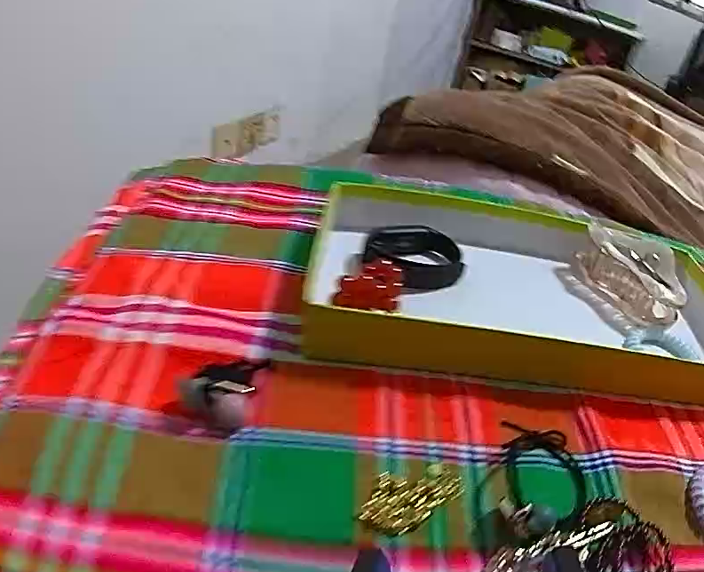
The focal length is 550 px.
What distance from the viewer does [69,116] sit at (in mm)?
819

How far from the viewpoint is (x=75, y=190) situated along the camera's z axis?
2.917ft

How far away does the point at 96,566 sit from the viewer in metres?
0.169

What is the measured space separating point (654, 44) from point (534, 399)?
262.7 centimetres

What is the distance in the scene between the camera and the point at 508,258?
1.250 feet

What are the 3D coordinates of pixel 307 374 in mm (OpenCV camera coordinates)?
(-22, 42, 263)

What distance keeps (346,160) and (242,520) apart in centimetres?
166.5

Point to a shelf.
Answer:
[543, 34]

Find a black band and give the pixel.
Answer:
[415,253]

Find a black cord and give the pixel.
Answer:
[530,469]

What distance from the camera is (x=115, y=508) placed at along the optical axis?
190 millimetres

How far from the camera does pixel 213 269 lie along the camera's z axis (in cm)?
33.1

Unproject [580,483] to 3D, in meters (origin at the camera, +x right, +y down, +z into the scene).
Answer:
(0.102, 0.087, 0.219)

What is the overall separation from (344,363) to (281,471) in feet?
0.238

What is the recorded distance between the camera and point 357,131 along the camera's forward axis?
1.773 metres

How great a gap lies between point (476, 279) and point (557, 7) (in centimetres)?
219.1

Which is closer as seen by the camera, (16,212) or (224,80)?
(16,212)

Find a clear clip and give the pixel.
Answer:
[628, 278]

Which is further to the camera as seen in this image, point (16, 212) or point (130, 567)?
point (16, 212)

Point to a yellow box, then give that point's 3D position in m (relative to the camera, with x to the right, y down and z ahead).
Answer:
(526, 353), at (0.085, 0.032, 0.259)

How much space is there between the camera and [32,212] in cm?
81.6

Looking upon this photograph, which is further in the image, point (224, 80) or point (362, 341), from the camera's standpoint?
point (224, 80)
